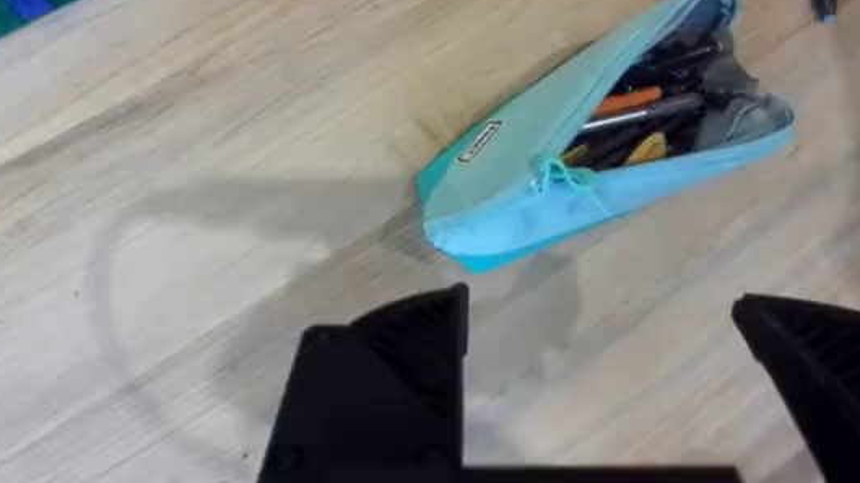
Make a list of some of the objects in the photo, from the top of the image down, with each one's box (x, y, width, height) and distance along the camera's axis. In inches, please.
1. orange pen: [592, 86, 71, 31]; 15.1 in
2. black pen: [580, 93, 124, 40]; 15.4 in

